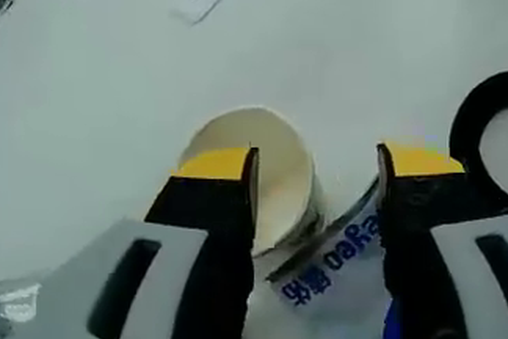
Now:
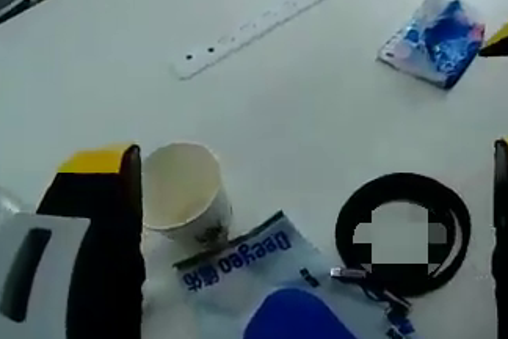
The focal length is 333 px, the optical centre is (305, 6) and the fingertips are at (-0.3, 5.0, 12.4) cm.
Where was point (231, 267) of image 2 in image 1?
[341, 261]
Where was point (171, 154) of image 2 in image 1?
[230, 128]
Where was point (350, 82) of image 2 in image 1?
out of view
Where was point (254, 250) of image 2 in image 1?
[366, 227]
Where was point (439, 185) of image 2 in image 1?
out of view
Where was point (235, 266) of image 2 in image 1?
[347, 257]
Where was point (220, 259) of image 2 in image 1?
[325, 255]
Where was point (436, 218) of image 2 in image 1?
out of view
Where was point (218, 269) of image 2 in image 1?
[326, 268]
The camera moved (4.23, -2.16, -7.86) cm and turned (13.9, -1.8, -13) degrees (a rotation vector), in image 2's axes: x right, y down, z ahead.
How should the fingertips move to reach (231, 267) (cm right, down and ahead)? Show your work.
In image 1: (341, 261)
Lens distortion: too large to triangulate
Depth by eye ≈ 18.3 cm
Right of the camera ≈ -5.5 cm
Down from the camera ≈ 19.0 cm
From the fingertips = (right, down, depth) − fingertips = (-5.5, 19.0, 18.3) − (-0.3, 5.0, 12.4) = (-5.2, 14.0, 5.9) cm
Between the fingers? no
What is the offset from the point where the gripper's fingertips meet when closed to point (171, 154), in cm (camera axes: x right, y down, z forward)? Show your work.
In image 1: (230, 128)
Lens distortion: too large to triangulate
Depth by eye ≈ 21.6 cm
Right of the camera ≈ -10.0 cm
Down from the camera ≈ 11.0 cm
From the fingertips = (right, down, depth) − fingertips = (-10.0, 11.0, 21.6) − (-0.3, 5.0, 12.4) = (-9.7, 6.0, 9.2) cm
Between the fingers? no
